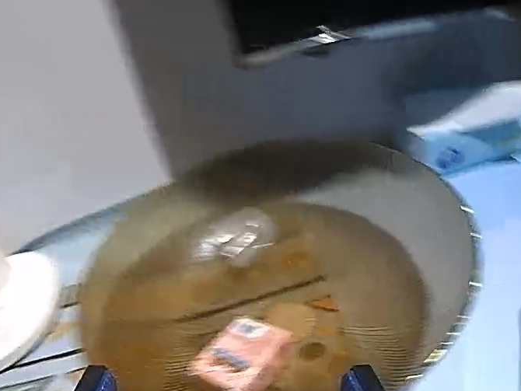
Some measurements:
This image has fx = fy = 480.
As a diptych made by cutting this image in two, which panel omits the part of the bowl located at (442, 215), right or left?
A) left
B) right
A)
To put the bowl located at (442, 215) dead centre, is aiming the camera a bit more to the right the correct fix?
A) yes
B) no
A)
